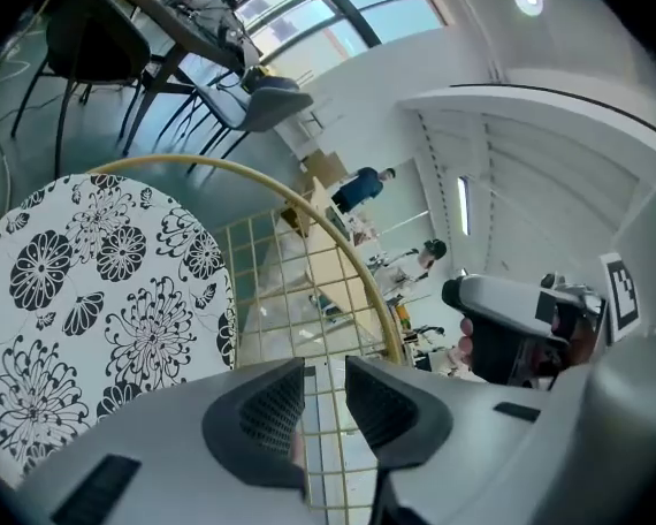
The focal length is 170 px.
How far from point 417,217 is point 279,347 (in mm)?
4545

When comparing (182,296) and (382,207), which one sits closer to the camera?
(182,296)

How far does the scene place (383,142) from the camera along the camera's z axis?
3.139 meters

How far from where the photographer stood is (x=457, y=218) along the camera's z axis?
356.4 centimetres

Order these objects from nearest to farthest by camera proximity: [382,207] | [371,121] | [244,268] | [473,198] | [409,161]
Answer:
[244,268], [473,198], [371,121], [409,161], [382,207]

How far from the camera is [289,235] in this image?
2.224m

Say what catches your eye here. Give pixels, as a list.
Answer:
- wire grid [294,263]

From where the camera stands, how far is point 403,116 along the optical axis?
9.054 feet

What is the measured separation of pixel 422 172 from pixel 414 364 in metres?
3.975

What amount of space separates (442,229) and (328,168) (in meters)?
3.656

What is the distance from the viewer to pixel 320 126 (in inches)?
99.61

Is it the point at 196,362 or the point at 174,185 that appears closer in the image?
the point at 196,362

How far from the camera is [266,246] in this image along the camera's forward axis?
4.060 ft

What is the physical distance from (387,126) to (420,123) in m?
0.731

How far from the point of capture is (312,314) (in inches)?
74.68

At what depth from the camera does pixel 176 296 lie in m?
0.175

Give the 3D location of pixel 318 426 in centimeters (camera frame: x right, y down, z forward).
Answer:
(-2.6, 45.4, 36.8)

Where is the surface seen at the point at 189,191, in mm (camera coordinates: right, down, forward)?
(-791, -416, 805)
